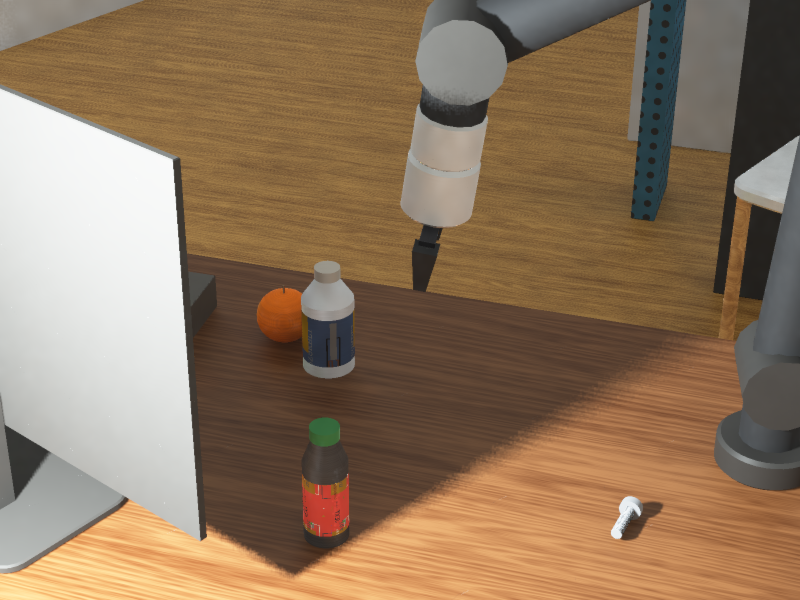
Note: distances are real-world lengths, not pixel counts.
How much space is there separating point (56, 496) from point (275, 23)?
133.70 inches

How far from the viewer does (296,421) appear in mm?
1751

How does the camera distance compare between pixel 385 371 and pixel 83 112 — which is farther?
pixel 83 112

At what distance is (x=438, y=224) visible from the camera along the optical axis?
1.537 meters

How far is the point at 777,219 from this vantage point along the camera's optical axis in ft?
10.872

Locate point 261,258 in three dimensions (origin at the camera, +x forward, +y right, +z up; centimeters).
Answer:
(356.6, -31.5, 9.4)

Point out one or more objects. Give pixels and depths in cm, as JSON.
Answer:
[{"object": "bolt", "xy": [628, 514], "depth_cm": 158.7}]

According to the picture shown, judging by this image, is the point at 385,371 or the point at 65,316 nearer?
the point at 65,316

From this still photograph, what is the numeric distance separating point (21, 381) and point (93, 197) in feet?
0.920

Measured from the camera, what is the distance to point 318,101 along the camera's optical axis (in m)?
4.331

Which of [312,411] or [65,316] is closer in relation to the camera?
[65,316]

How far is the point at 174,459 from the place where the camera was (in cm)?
138.4

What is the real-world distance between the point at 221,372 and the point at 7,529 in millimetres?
354

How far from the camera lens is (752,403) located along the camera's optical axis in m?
1.603

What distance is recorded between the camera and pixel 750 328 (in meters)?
1.653

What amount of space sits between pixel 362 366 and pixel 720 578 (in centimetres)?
51.6

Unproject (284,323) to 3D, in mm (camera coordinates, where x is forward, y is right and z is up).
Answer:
(1856, -137, -28)

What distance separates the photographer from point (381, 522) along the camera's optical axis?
1.599m
